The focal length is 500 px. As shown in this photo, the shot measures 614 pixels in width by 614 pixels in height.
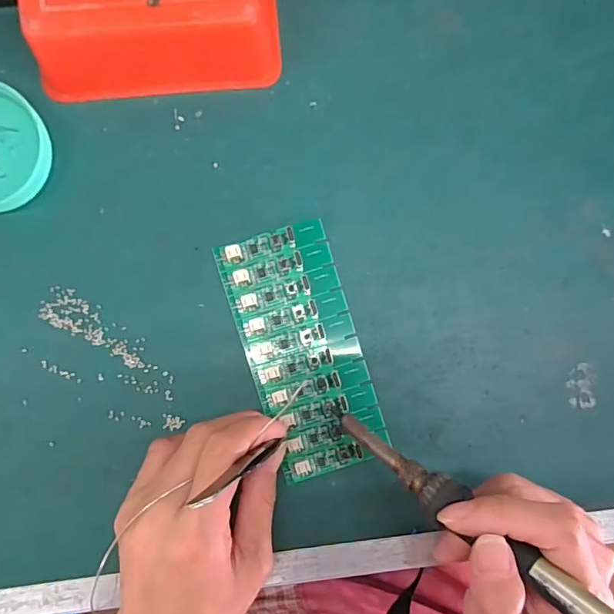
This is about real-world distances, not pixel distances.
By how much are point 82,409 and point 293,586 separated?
0.754ft

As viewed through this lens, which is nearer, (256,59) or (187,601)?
(187,601)

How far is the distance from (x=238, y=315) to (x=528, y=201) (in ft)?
0.586

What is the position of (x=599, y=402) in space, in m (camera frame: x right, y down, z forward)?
(0.171, 0.057, 0.283)

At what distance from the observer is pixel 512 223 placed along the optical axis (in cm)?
29.7

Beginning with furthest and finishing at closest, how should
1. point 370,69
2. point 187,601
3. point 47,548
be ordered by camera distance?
point 370,69 > point 47,548 > point 187,601

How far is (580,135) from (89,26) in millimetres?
266

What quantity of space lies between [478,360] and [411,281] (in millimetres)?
60

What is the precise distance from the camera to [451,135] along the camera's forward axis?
0.996 ft

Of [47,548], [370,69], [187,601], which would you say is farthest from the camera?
[370,69]

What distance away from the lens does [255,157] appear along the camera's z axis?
301mm

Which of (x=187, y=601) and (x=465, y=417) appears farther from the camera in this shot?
(x=465, y=417)

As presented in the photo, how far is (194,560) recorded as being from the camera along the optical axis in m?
0.196

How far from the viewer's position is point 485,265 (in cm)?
29.3

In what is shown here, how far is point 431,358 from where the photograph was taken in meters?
0.288

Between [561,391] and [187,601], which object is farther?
[561,391]

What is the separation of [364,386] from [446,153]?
141 mm

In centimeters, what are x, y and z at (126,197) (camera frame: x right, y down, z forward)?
(-10.1, -5.8, 29.8)

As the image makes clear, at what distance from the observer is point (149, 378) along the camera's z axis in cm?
28.2

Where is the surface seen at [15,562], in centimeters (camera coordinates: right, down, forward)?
(-16.4, 14.5, 26.8)

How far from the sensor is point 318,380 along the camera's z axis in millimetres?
283

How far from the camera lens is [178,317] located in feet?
0.944

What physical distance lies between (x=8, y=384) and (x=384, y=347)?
0.695 ft
